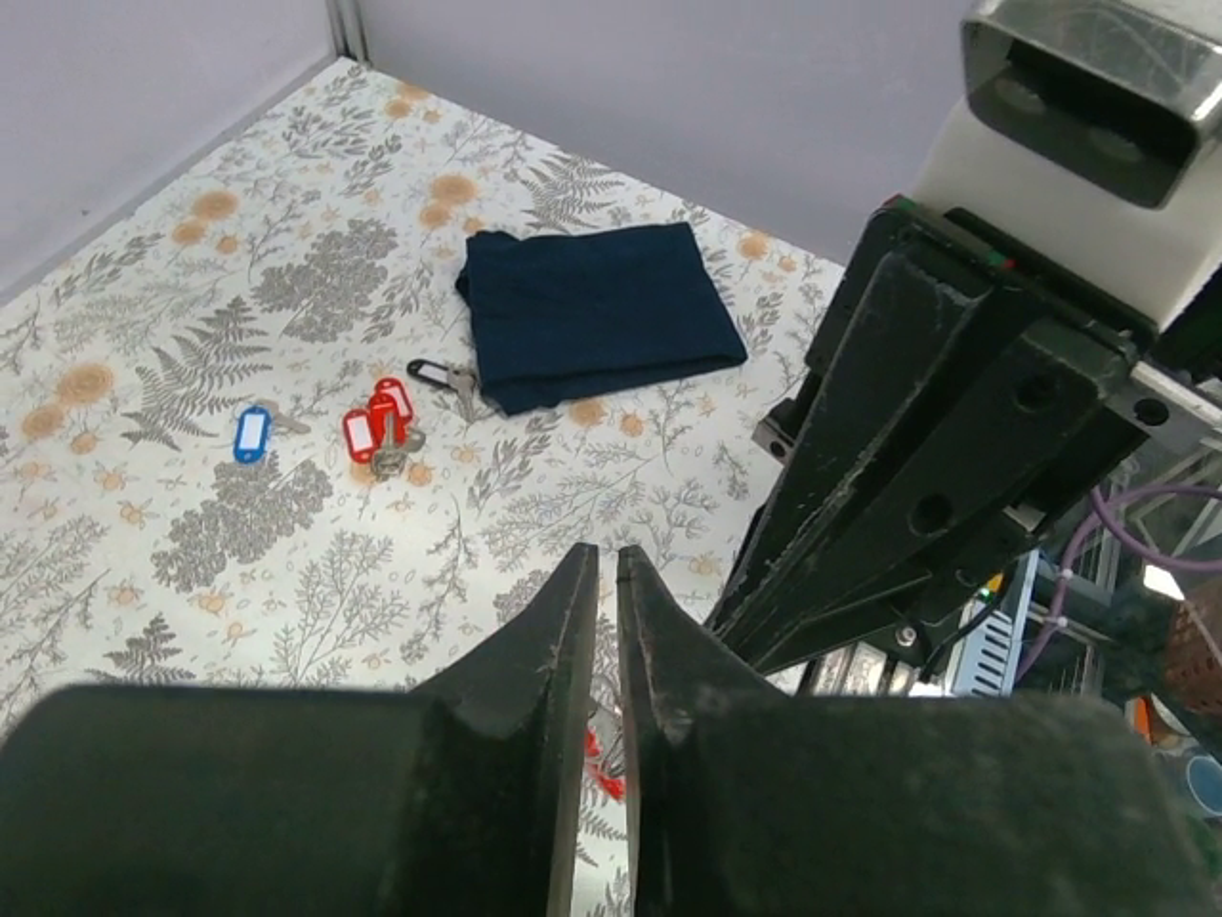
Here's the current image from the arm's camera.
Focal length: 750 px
With 12 o'clock as straight ahead, which is closer to the direction of the blue tag at (256, 419) for a viewer in front of the camera looking back at it: 9 o'clock or 3 o'clock?
=> 3 o'clock
Which side of the image, right or left, is nearer to the blue tag at (256, 419)?
=> Left
